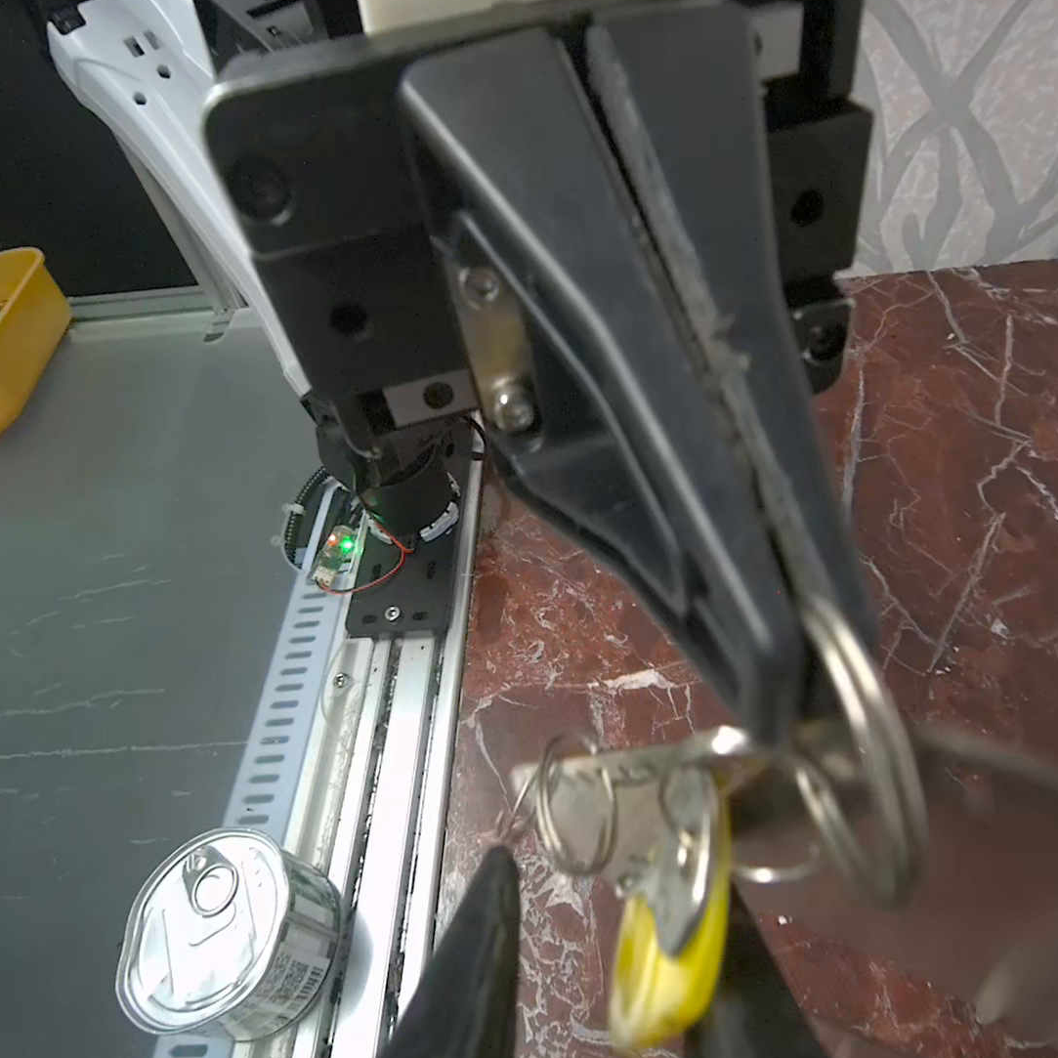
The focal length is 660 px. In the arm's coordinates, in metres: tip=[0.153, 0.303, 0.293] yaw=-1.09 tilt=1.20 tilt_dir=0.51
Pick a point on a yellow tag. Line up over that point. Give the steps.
Yellow tag: at (658, 988)
Going straight down, the gripper lands at: (640, 1048)
Offset right in the picture: about 0.009 m
Offset up in the picture: about -0.015 m, after correcting for the viewing angle (in raw pixels, the point is above the landing spot)
Picture right, in the arm's axes = (cos(yaw), sin(yaw)) = (cos(-1.09), sin(-1.09)) = (0.462, -0.887)
Picture up, in the arm's axes = (-sin(yaw), cos(yaw)) = (0.887, 0.462)
Move = offset right * picture right + offset up * picture up = 0.009 * (0.462, -0.887) + (-0.015) * (0.887, 0.462) = (-0.009, -0.015) m
New position = tip + move = (0.153, 0.303) + (-0.009, -0.015) = (0.144, 0.288) m
Distance to move = sqrt((-0.009)^2 + (-0.015)^2) = 0.017 m
Lined up before moving (within 0.02 m)? 0.017 < 0.02, so yes
